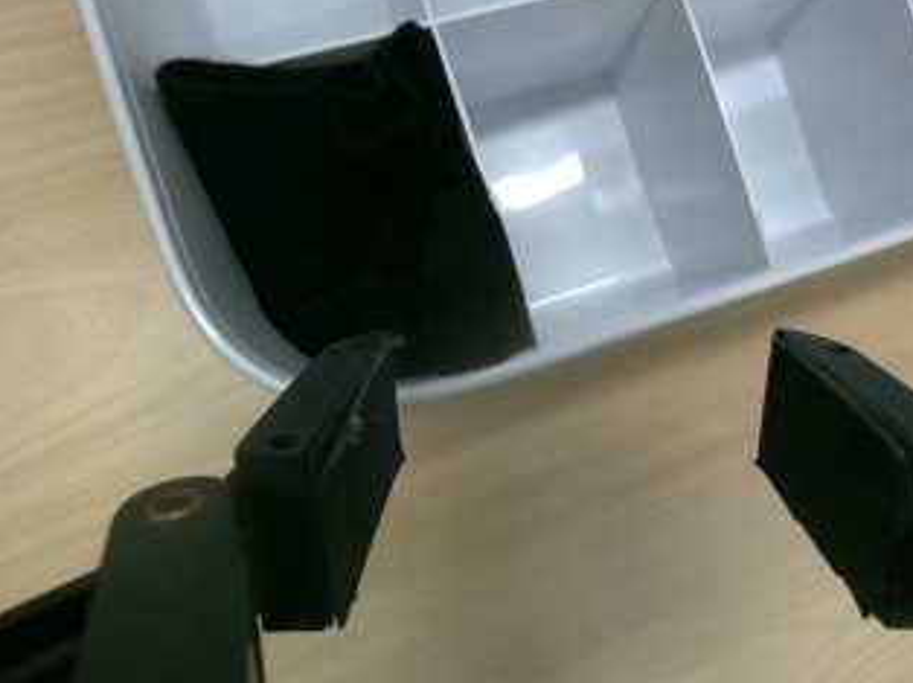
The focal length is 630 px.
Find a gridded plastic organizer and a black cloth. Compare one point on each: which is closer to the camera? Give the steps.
Gridded plastic organizer: pixel (681, 91), depth ≈ 16.3 cm
Black cloth: pixel (327, 146), depth ≈ 13.4 cm
Comparison: 13.4 < 16.3
Closer to the camera: black cloth
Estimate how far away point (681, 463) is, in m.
0.208
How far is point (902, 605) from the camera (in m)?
0.072
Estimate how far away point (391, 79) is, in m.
0.133
